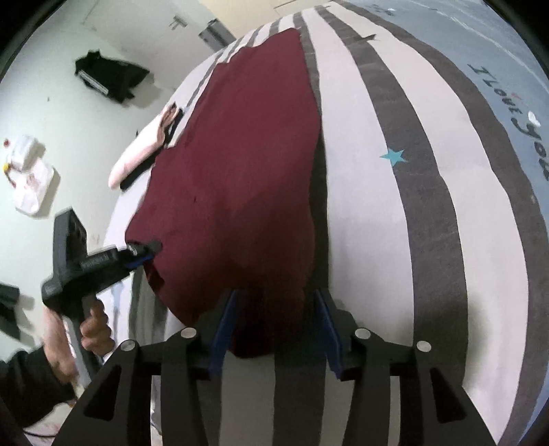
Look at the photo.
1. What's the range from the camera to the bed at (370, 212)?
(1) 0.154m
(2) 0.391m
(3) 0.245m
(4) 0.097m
1
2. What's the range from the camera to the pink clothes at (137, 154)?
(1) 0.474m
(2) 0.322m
1
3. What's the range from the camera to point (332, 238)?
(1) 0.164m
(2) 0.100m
1
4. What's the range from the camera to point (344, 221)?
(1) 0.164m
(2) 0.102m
1
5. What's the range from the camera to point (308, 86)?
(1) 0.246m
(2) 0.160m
1
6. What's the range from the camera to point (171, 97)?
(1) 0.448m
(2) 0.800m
2
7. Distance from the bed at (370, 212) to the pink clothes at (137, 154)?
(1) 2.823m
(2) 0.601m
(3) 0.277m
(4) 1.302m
2
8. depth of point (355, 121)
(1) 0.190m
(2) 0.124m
1
